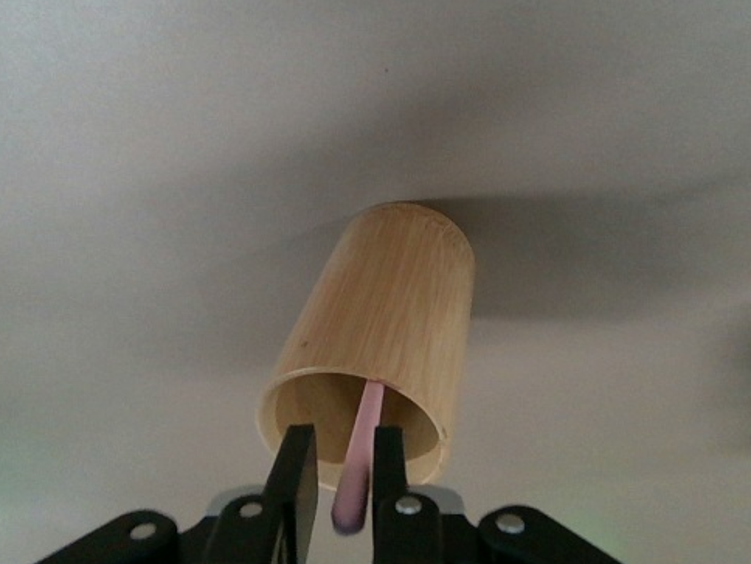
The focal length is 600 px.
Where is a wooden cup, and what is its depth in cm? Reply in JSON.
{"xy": [380, 313], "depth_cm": 25.2}
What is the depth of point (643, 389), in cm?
35.8
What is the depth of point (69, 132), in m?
0.35
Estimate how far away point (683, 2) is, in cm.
24.4
